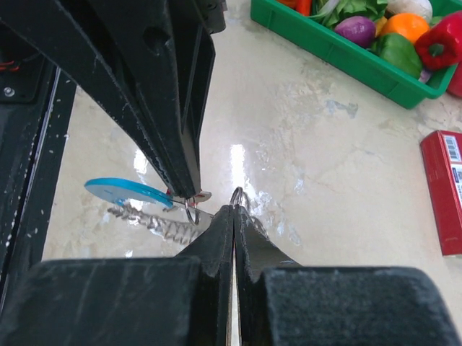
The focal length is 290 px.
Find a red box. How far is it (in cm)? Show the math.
Location: (440, 147)
Edges: (441, 131), (441, 248)
Size in pixels = 248 - 131 = 117 px
Physical size ≈ 17.5 cm
Distance = focal length * physical size / size in pixels = 290 * 17.5 / 117 = 43.4 cm
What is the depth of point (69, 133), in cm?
42.1
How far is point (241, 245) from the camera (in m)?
0.09
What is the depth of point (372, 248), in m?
0.40
